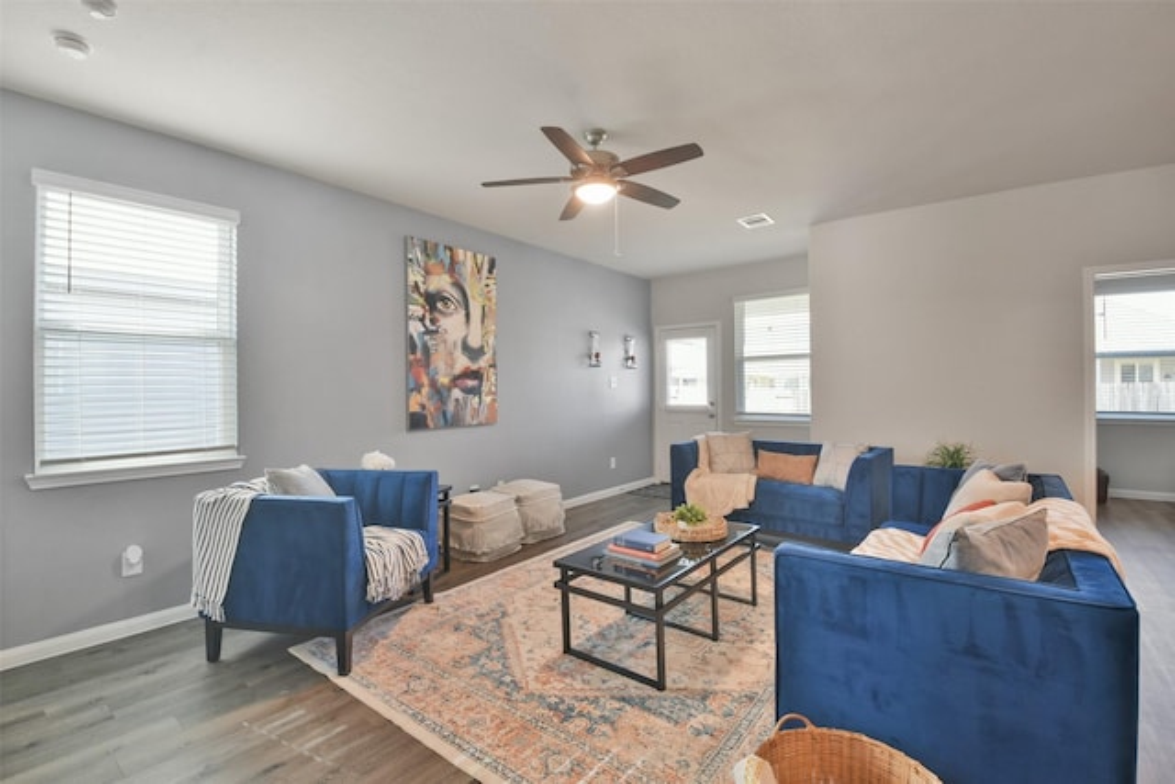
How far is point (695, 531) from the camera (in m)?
2.684
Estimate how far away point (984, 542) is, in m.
1.567
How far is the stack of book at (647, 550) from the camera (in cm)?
238.5
